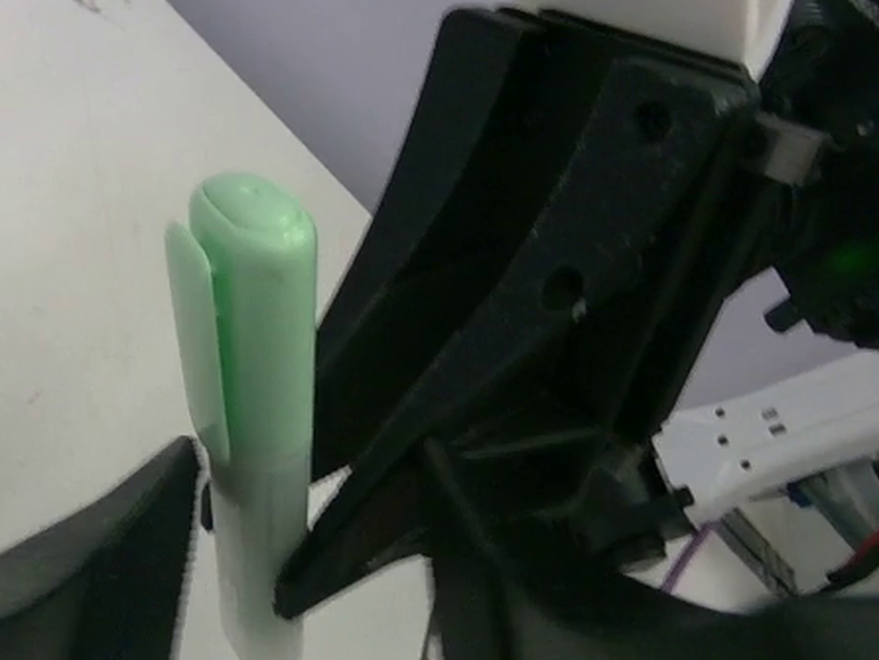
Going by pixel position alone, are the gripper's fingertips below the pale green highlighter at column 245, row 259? yes
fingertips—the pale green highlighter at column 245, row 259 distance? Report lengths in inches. 2.4 in
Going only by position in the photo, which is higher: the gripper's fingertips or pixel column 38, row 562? the gripper's fingertips
